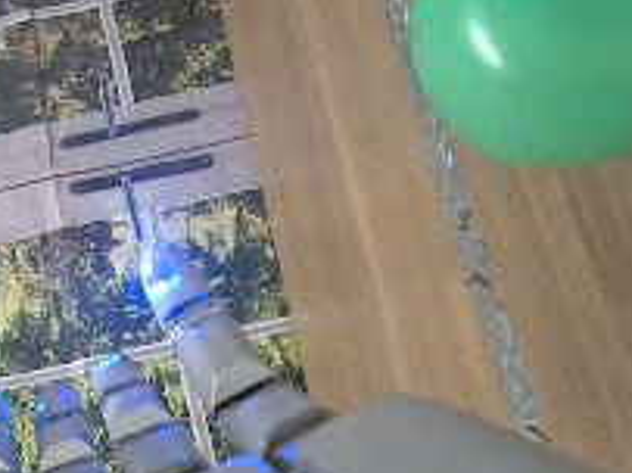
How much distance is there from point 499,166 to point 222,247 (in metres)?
0.319

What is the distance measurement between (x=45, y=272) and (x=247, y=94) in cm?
22.0

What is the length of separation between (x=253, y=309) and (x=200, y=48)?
237 mm

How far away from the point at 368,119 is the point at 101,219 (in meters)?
0.263

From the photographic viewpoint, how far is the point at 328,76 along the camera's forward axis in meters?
0.465

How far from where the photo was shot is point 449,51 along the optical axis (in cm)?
20.1

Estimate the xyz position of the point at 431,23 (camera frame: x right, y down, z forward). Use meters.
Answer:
(0.024, -0.047, 0.205)

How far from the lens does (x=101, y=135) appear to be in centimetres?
61.7

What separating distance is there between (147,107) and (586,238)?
1.456 ft

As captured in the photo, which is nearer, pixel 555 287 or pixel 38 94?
pixel 555 287

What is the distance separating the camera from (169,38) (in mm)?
672

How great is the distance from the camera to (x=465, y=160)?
1.097 ft

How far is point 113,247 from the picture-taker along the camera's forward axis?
22.69 inches

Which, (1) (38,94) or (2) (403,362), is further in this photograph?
(1) (38,94)

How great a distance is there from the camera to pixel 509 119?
0.641 ft

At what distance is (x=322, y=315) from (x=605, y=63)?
34.7 cm

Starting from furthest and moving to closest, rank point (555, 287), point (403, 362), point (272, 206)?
point (272, 206)
point (403, 362)
point (555, 287)

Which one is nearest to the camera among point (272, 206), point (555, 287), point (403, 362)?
point (555, 287)

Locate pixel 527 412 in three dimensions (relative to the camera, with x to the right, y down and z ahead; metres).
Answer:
(0.075, 0.064, 0.310)

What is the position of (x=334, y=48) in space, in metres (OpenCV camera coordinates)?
(0.004, -0.097, 0.448)

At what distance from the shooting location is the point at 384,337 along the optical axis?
0.427 m

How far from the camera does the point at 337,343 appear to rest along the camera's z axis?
0.493m
